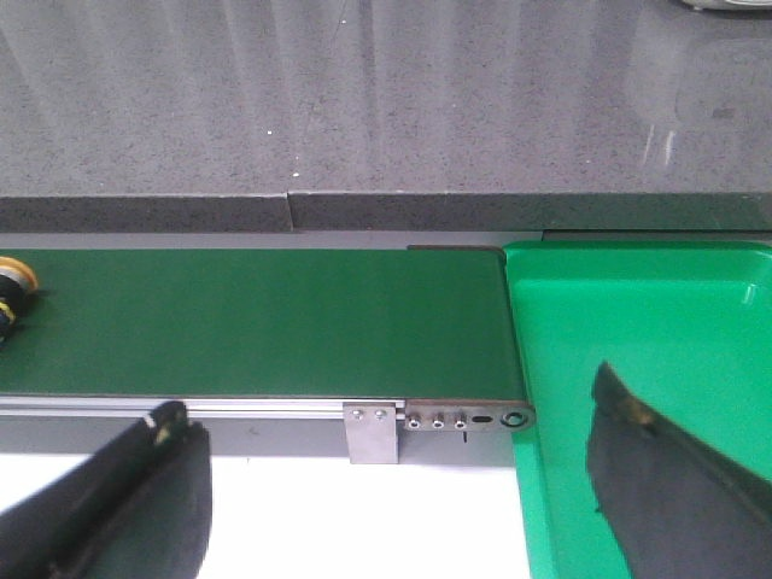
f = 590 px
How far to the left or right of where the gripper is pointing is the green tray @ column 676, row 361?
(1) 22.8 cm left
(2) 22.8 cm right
2
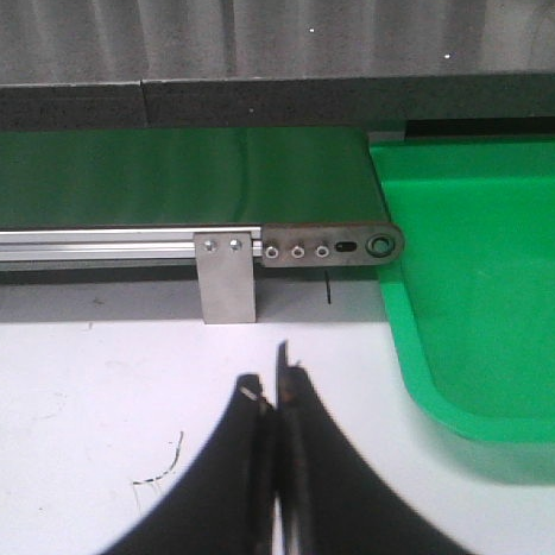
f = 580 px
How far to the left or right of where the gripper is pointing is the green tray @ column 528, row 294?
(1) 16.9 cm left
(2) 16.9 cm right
2
